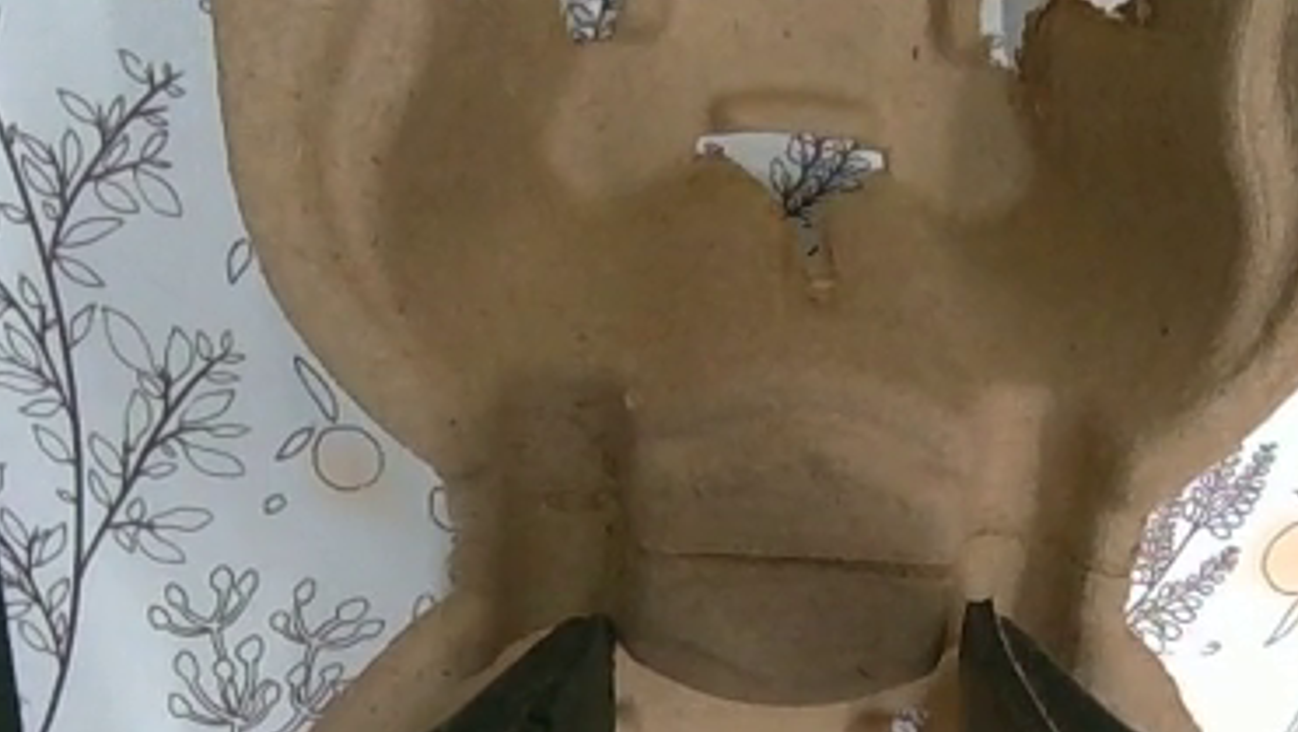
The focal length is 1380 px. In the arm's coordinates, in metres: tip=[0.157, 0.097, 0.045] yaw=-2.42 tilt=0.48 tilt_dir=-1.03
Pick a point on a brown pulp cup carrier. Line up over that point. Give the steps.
Brown pulp cup carrier: at (739, 450)
Going straight down, the gripper lands at: (786, 644)
Offset right in the image: about -0.005 m
Offset up in the image: about 0.024 m
Image right, in the arm's axes = (cos(yaw), sin(yaw)) = (cos(-2.42), sin(-2.42)) = (-0.751, -0.661)
Image up, in the arm's axes = (-sin(yaw), cos(yaw)) = (0.661, -0.751)
Move = offset right * image right + offset up * image up = -0.005 * (-0.751, -0.661) + 0.024 * (0.661, -0.751) = (0.020, -0.015) m
Goal = tip + move = (0.157, 0.097) + (0.020, -0.015) = (0.177, 0.082) m
Length of the move = sqrt(0.020^2 + (-0.015)^2) = 0.025 m
Lined up to begin with (within 0.02 m)? 0.025 >= 0.02, so no
